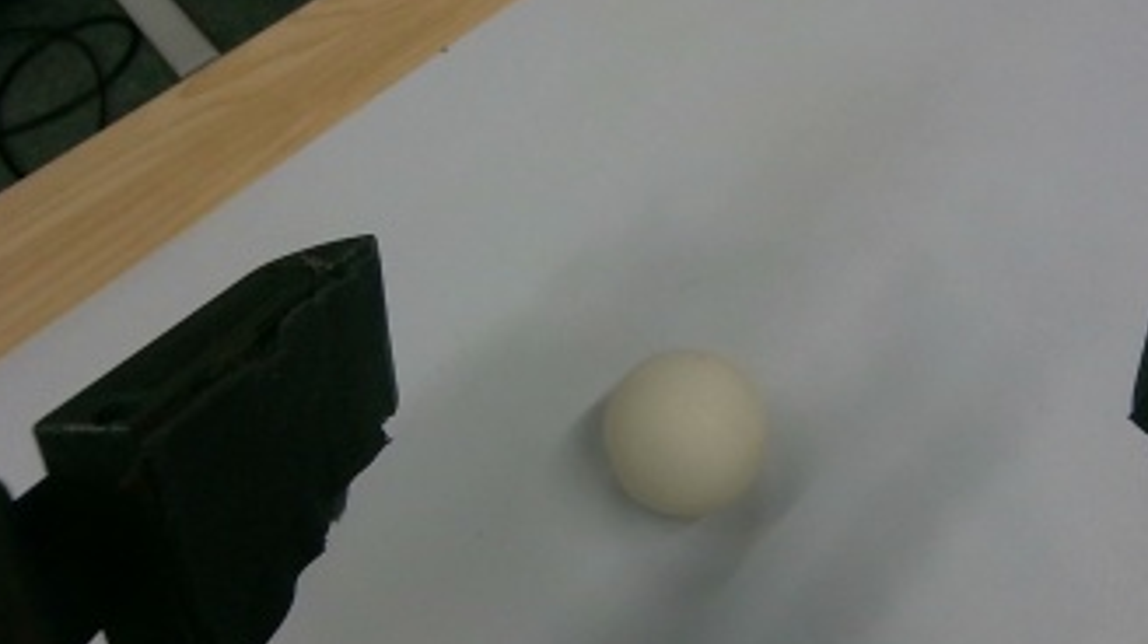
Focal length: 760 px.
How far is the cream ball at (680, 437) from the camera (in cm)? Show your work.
Real span ≈ 4.2 cm
Endpoints: (606, 475), (762, 397)
Apparent span = sqrt((762 - 606)^2 + (475 - 397)^2) = 174 px
Distance from the camera = focal length * real span / apparent span = 760 * 4.2 / 174 = 18.3 cm
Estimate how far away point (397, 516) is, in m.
0.20
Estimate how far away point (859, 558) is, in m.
0.19
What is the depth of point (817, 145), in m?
0.26
